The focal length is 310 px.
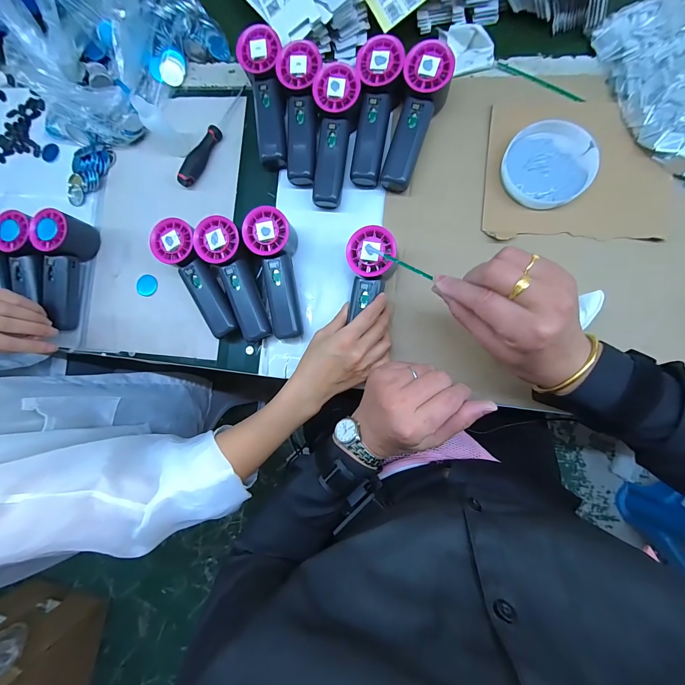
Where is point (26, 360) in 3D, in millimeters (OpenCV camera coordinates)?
(-519, 29, 509)

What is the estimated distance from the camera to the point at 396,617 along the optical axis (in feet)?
0.60

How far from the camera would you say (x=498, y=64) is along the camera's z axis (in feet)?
1.31

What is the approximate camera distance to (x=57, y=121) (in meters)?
0.45

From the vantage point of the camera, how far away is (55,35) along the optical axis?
42.9 centimetres

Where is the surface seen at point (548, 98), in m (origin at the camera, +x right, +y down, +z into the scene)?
(0.257, -0.305, 0.387)

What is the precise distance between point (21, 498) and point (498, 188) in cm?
59.8

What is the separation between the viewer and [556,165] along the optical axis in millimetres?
375

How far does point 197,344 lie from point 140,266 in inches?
5.91

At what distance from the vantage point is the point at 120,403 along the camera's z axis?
50.6cm

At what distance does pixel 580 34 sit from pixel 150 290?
2.188ft

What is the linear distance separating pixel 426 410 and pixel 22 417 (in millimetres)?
480

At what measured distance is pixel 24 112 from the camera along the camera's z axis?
489 millimetres

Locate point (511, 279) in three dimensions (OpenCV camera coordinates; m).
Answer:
(0.123, -0.046, 0.226)

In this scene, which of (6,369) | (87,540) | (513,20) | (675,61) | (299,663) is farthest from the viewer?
(6,369)

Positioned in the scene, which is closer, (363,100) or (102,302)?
(363,100)

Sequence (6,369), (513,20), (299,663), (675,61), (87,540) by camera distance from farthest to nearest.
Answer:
(6,369) → (513,20) → (675,61) → (87,540) → (299,663)

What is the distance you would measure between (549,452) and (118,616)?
1547 millimetres

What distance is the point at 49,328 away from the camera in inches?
15.45

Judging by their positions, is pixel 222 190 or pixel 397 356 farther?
pixel 222 190

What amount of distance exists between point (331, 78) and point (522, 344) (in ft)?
1.24

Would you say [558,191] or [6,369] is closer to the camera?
[558,191]

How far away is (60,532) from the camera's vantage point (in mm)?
283
